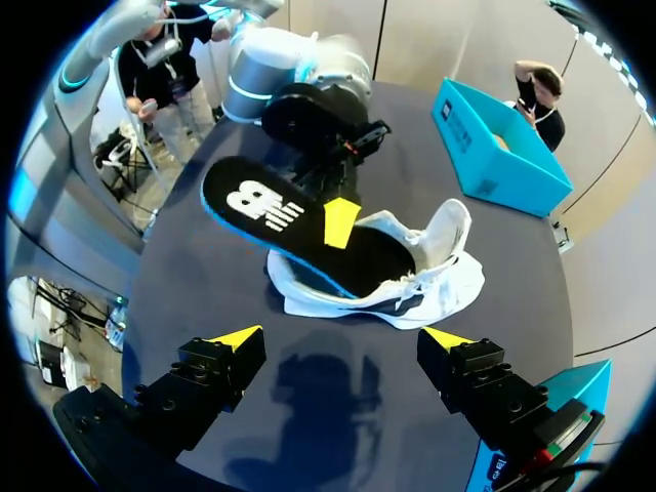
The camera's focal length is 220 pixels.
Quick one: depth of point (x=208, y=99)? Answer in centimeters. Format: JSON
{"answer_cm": 146.4}
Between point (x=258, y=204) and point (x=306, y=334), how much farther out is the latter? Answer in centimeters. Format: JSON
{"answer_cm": 11.8}
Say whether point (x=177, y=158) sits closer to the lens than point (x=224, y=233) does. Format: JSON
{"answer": false}
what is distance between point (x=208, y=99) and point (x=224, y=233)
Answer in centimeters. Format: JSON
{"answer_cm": 222.6}
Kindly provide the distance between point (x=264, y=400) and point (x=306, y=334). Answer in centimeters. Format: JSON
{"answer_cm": 11.2}
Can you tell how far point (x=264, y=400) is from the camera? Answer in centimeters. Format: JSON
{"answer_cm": 22.1}
